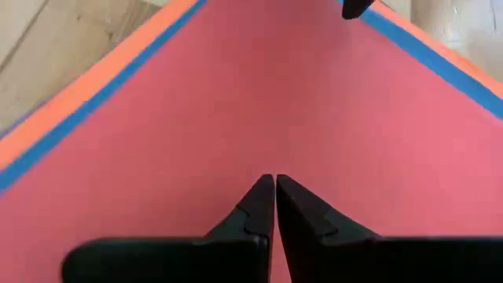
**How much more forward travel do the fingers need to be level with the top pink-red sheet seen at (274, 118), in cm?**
4

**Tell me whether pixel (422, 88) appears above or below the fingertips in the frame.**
above

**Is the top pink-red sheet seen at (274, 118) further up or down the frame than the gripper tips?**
up

